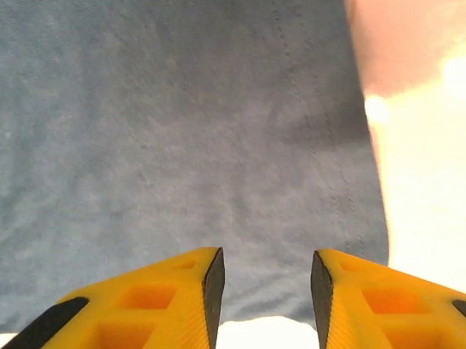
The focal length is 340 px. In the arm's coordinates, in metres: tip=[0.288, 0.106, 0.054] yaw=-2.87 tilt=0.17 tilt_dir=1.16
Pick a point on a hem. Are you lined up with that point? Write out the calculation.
Hem: pixel (341, 179)
Where the gripper would land: (279, 171)
Gap right in the picture ≈ 0.023 m
Gap up in the picture ≈ -0.001 m
Picture right, in the arm's axes = (cos(yaw), sin(yaw)) = (cos(-2.87), sin(-2.87)) = (-0.963, -0.268)
Picture up, in the arm's axes = (-sin(yaw), cos(yaw)) = (0.268, -0.963)
Move = gap right · picture right + gap up · picture up = 0.023 · (-0.963, -0.268) + (-0.001) · (0.268, -0.963) = (-0.022, -0.005) m
Target = tip + move = (0.288, 0.106) + (-0.022, -0.005) = (0.266, 0.101) m
Length of the move = √((-0.022)² + (-0.005)²) = 0.023 m
Lined up (within 0.02 m)? 0.023 ≥ 0.02, so no
